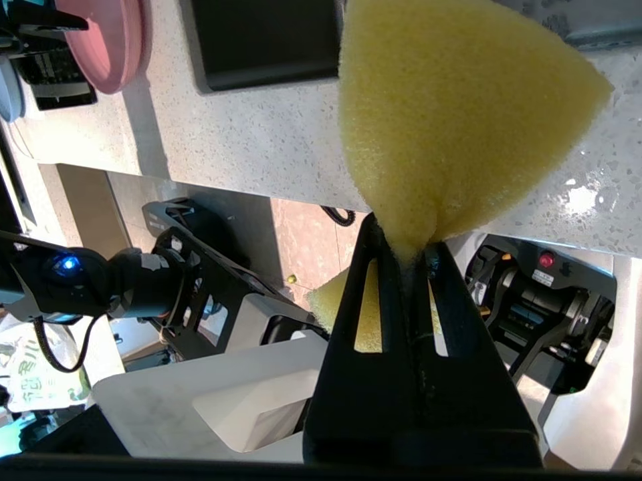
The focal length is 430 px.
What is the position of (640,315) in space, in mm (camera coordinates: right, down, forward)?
(591, 139, 743)

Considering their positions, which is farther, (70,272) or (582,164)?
(70,272)

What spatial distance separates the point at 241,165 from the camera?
0.439 metres

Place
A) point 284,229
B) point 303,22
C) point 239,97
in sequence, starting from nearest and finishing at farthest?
point 303,22
point 239,97
point 284,229

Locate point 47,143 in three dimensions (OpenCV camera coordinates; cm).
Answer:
(-55.5, -19.9, 92.4)

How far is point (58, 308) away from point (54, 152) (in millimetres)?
539

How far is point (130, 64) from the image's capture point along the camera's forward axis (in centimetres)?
49.7

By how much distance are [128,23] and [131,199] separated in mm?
2761

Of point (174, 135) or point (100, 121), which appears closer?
point (174, 135)

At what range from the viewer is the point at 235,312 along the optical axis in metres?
0.552

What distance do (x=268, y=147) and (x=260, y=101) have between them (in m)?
0.040

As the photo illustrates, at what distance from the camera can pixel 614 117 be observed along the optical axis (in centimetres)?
19.4

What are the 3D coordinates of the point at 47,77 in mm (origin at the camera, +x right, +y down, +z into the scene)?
(-458, -274, 762)

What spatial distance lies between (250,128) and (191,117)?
10.7cm

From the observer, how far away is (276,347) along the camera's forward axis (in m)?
0.432

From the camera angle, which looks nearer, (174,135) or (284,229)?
(174,135)

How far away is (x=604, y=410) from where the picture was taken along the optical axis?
0.855m

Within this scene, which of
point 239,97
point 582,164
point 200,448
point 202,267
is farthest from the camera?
point 202,267

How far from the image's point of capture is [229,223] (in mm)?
2270

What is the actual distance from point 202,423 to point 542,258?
2.587 ft

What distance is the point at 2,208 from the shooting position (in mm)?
1286

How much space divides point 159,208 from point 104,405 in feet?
6.730

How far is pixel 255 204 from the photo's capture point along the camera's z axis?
2.038 m
